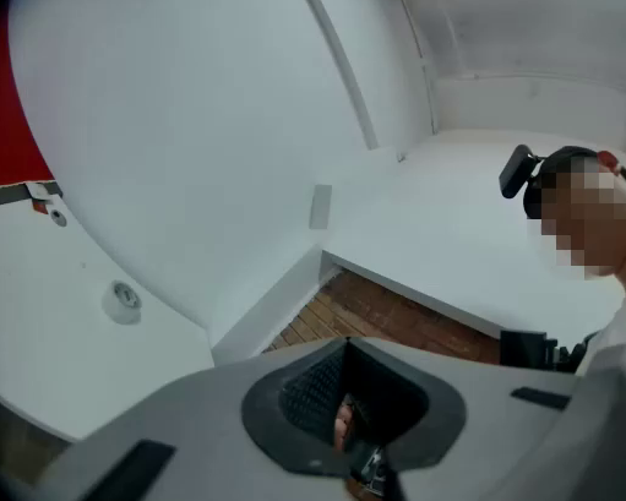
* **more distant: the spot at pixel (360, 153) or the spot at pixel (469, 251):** The spot at pixel (360, 153).
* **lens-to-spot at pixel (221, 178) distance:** 741 millimeters.
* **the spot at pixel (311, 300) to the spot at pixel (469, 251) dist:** 774 millimeters.
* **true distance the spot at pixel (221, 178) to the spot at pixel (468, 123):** 2087 millimeters.
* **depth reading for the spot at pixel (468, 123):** 1147 millimeters.
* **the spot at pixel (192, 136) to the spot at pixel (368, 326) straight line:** 1060 millimeters.
